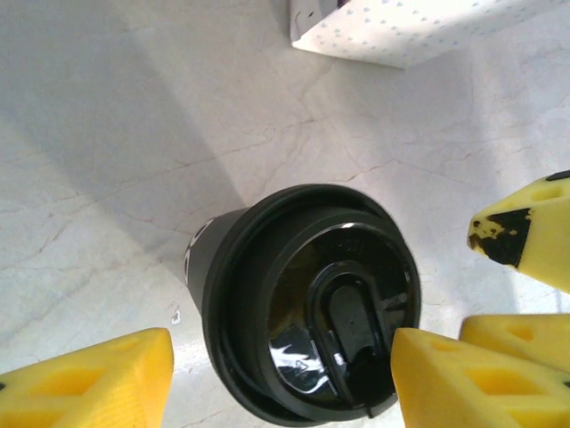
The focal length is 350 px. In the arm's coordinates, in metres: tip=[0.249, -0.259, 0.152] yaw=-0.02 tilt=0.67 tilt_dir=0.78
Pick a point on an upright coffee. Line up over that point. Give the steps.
Upright coffee: pixel (302, 303)
Where the gripper would land: (265, 336)
Gap right in the picture ~ 0.014 m
Gap up in the picture ~ 0.008 m
Picture right, in the arm's axes = (cos(yaw), sin(yaw)) = (cos(-0.02), sin(-0.02)) = (1.000, -0.020)
Picture up, in the arm's axes = (-sin(yaw), cos(yaw)) = (0.020, 1.000)
Move = gap right * picture right + gap up * picture up = 0.014 * (1.000, -0.020) + 0.008 * (0.020, 1.000) = (0.014, 0.008) m
New position = tip + move = (0.249, -0.259) + (0.014, 0.008) = (0.263, -0.251) m
Length of the move = sqrt(0.014**2 + 0.008**2) = 0.016 m
Already lined up (within 0.02 m)? 0.016 < 0.02, so yes
